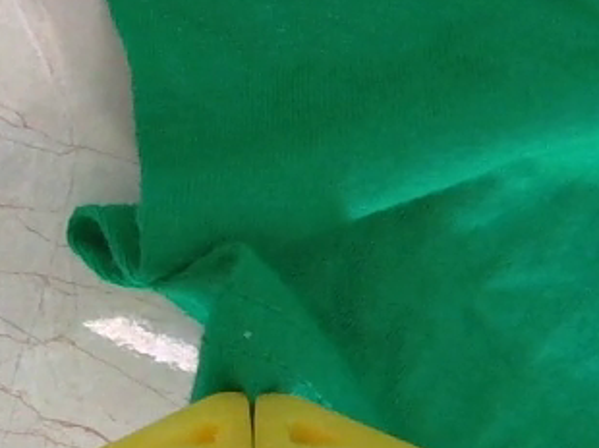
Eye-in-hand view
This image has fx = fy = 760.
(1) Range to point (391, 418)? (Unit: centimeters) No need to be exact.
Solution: ~14 cm.
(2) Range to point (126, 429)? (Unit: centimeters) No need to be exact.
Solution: ~14 cm.
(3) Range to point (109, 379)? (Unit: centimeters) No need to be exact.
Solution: ~13 cm.
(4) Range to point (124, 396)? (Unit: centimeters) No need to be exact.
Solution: ~13 cm.
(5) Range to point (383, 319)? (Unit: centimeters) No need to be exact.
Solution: ~14 cm.
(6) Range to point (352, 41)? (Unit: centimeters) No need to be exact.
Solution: ~12 cm.
